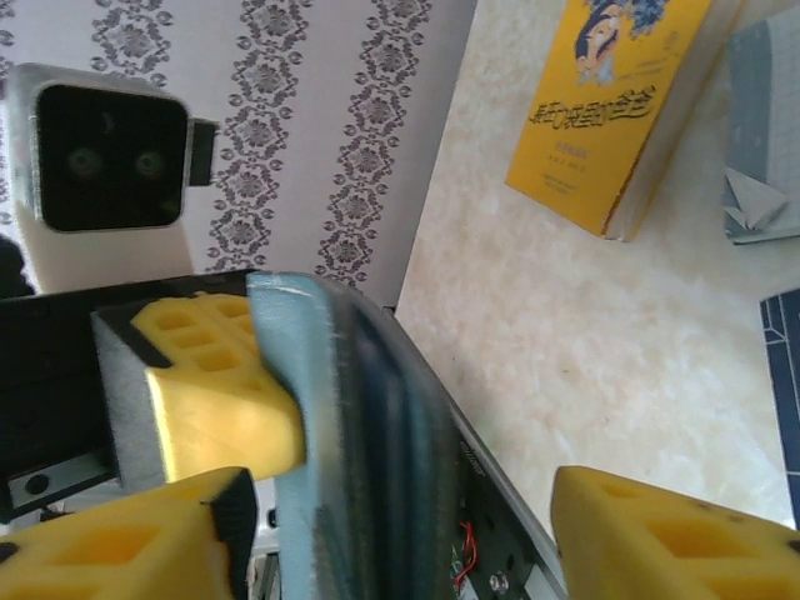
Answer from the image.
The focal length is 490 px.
If I wanted my jaws lined up with the yellow book near <624, 100>, how far would I slide sideways? Give it in cm. Answer in JSON. Use signs: + is right.
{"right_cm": 12.7}
What distance along the pointing axis separates the jaws from the yellow book near <624, 100>? Give it in cm. Answer in JSON.
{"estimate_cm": 22.9}
Which direction, up or down in its own view, must the hand go to point right at the yellow book near <624, 100>? Answer in JSON.
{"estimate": "up"}
